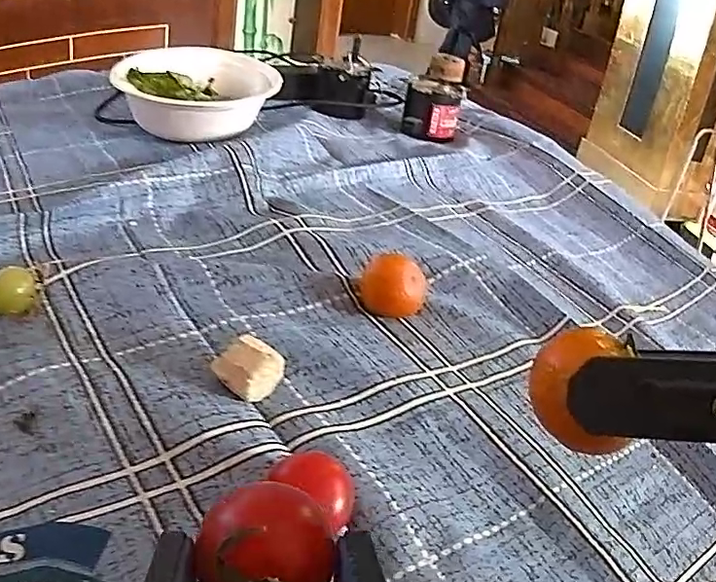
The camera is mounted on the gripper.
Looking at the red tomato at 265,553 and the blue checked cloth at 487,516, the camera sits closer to the red tomato.
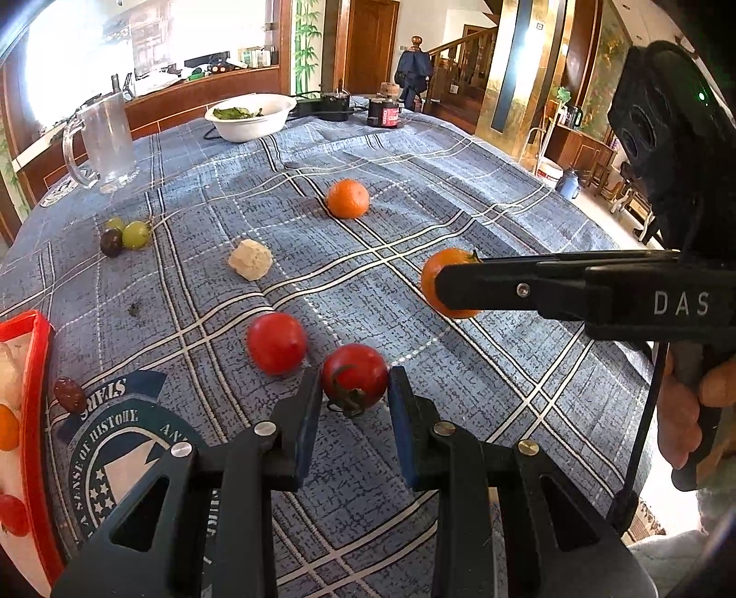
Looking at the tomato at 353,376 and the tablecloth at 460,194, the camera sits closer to the tomato.
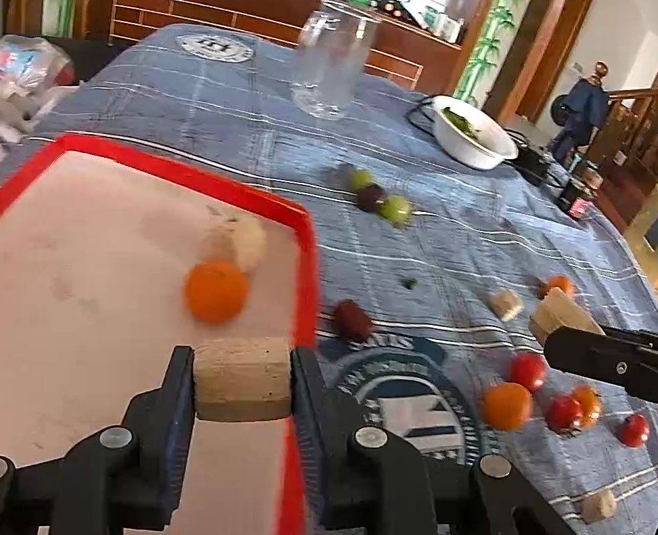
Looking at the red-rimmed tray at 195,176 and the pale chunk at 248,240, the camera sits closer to the pale chunk.
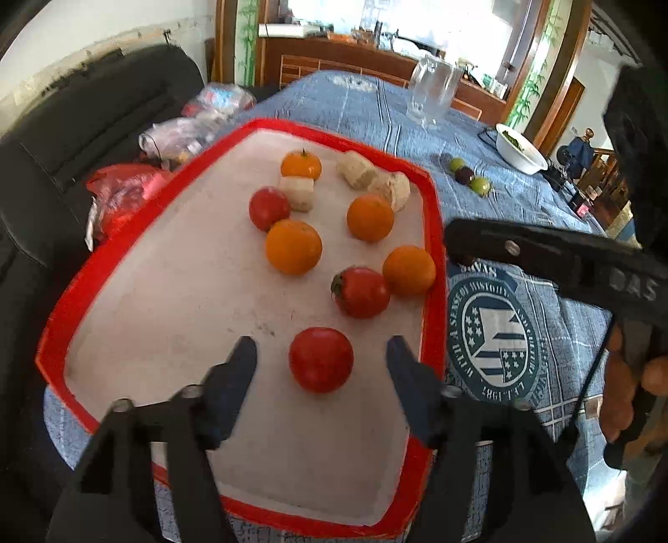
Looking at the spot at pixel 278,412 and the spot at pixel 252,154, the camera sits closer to the spot at pixel 278,412.
